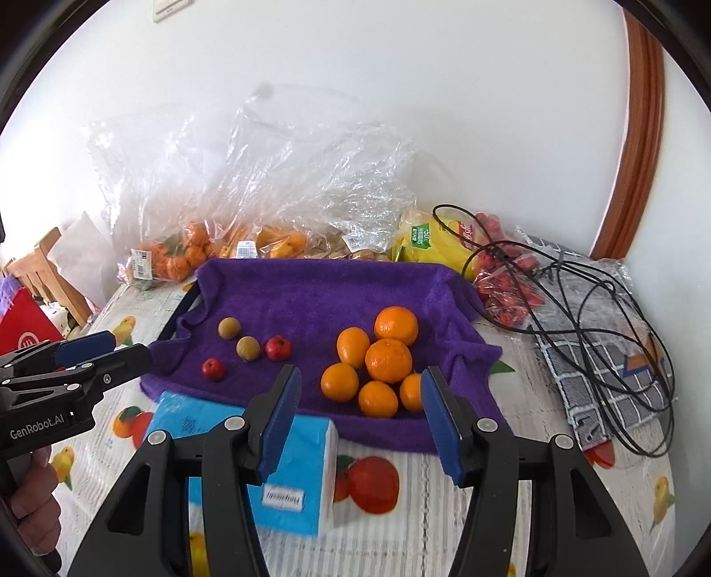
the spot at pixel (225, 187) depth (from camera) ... 32.1 centimetres
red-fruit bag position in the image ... (502, 294)
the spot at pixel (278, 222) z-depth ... 34.9 centimetres
